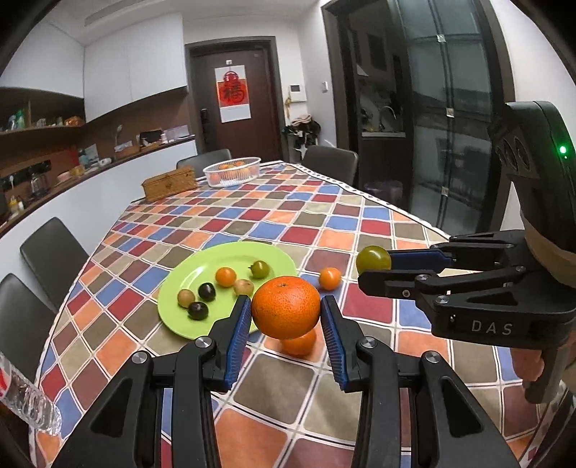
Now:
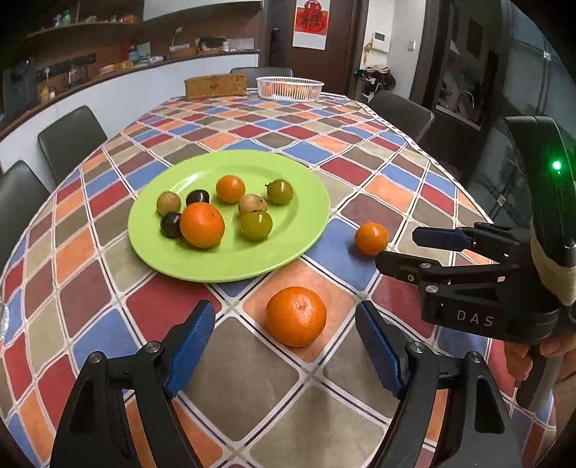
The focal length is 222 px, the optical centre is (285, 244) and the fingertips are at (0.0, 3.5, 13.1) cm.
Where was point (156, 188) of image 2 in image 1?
[169, 289]
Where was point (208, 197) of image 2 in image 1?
[213, 286]
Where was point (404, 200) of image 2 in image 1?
[348, 241]
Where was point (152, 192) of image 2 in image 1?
[167, 292]
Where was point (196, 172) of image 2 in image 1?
[194, 270]
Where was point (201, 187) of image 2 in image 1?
[205, 281]
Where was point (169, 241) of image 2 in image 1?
[199, 322]
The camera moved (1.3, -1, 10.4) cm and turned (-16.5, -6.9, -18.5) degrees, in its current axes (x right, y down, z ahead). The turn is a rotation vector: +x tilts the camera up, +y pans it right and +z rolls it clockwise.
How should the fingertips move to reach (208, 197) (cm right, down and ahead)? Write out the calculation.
In image 1: (213, 286)
Lens distortion: small
With the camera's turn undone = (213, 286) rotated by (16.5, 6.9, 18.5) degrees = (242, 202)
Shift in x = 242 − 208 = 34 px
Pixels from centre = 242 − 285 = -43 px
Depth = (focal length × move right − pixels from centre × move ahead) ÷ shift = (222 × 1.3 − (-43) × 10.4) ÷ 34 = (288.6 − (-447.2)) ÷ 34 = 735.8 ÷ 34 = 21.6 cm
Right of the camera ≈ -7.9 cm
Down from the camera ≈ -4.9 cm
From the fingertips = (right, down, depth) − fingertips = (-7.9, -4.9, 21.6) − (0.0, 3.5, 13.1) = (-7.9, -8.4, 8.5) cm
Between the fingers? no
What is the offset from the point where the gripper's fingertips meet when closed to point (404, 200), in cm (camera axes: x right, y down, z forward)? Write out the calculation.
In image 1: (348, 241)
Lens distortion: too large to triangulate
Estimated depth ≈ 28.4 cm
Right of the camera ≈ 17.3 cm
Down from the camera ≈ -6.4 cm
From the fingertips = (right, down, depth) − fingertips = (17.3, -6.4, 28.4) − (0.0, 3.5, 13.1) = (17.3, -9.9, 15.3) cm
Between the fingers? no
